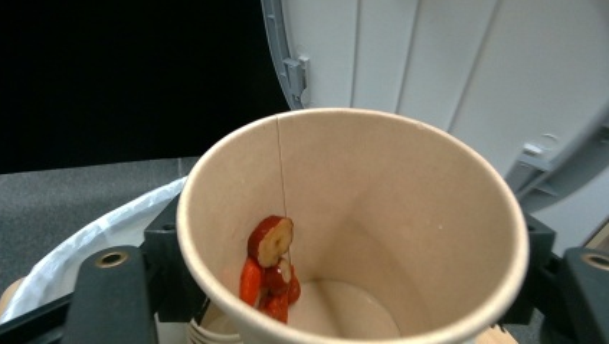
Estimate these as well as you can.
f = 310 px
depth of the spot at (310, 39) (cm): 20.4
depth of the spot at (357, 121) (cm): 10.2
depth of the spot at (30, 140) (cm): 92.7
